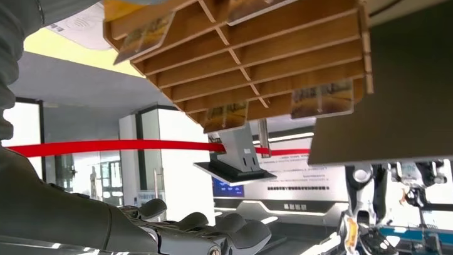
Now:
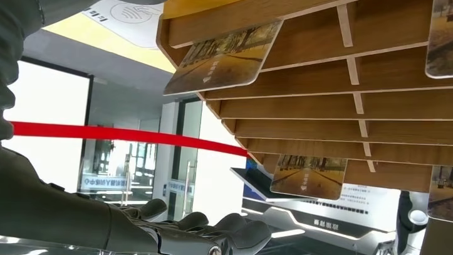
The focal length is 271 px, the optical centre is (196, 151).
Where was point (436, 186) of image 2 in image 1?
[295, 103]
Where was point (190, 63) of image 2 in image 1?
[127, 45]
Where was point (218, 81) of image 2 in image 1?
[143, 49]
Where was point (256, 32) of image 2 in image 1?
[161, 20]
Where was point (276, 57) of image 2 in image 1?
[179, 34]
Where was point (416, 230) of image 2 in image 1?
[361, 187]
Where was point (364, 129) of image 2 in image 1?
[246, 74]
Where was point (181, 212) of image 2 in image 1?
hidden
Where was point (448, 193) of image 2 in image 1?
[300, 105]
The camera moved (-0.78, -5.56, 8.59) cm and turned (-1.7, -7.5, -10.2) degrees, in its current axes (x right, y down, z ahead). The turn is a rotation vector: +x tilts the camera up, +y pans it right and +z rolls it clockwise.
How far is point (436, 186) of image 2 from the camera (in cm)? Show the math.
Same point in image 1: (295, 103)
Lens distortion: small
Corrected for the turn = (295, 103) rotated by (1.7, 7.5, 10.2) degrees = (346, 114)
Disparity in x = 346 - 436 = -90 px
Pixels from centre = 346 - 196 = 150 px
Depth = (focal length × move right - pixels from centre × move ahead) / disparity = (271 × (-0.78) - 150 × 8.59) / (-90) = (-211.38 - 1288.5) / (-90) = -1499.88 / (-90) = 16.7 cm
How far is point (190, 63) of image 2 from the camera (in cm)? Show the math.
Same point in image 1: (127, 45)
Lens distortion: small
Corrected for the turn = (127, 45) rotated by (1.7, 7.5, 10.2) degrees = (183, 30)
Disparity in y = 30 - 63 = -33 px
Pixels from centre = 30 - 151 = -121 px
Depth = (focal length × move down - pixels from centre × move ahead) / disparity = (271 × (-5.56) - (-121) × 8.59) / (-33) = (-1506.76 - (-1039.39)) / (-33) = -467.37 / (-33) = 14.2 cm
